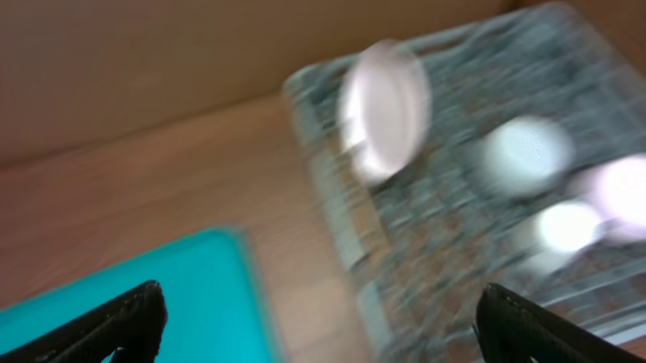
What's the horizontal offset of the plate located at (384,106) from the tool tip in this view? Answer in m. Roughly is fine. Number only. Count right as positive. +0.09
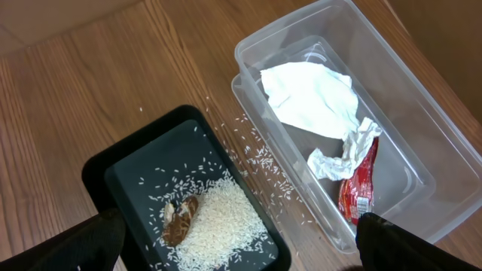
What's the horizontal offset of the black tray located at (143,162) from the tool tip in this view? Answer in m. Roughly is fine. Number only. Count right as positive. -0.15
